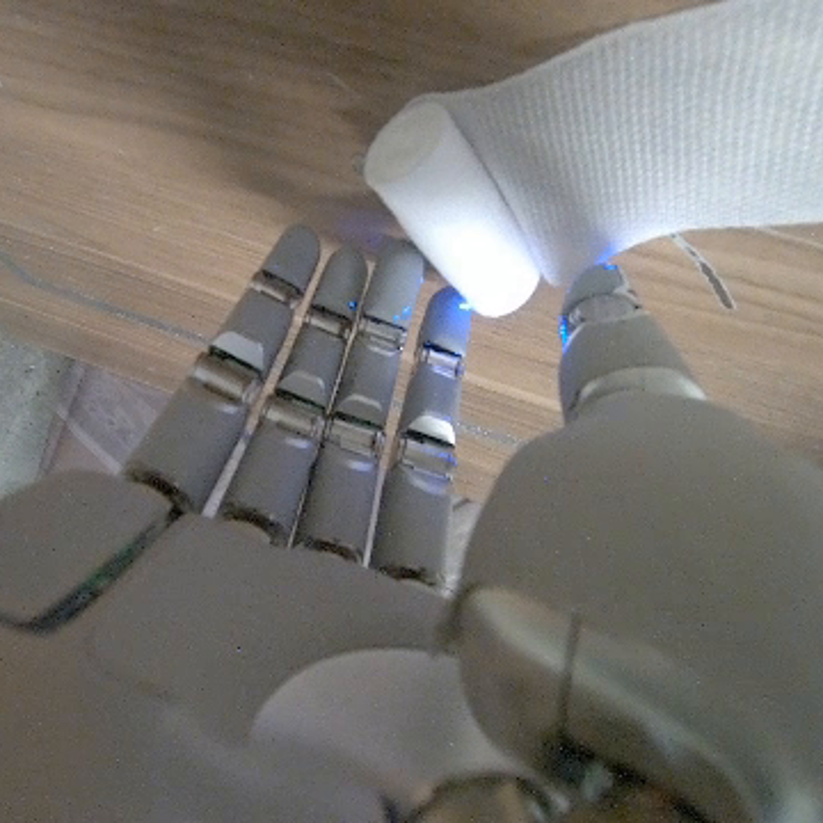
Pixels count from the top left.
Question: Whats the length of the white bandage roll @ (426, 172)
Answer: 5.6cm.

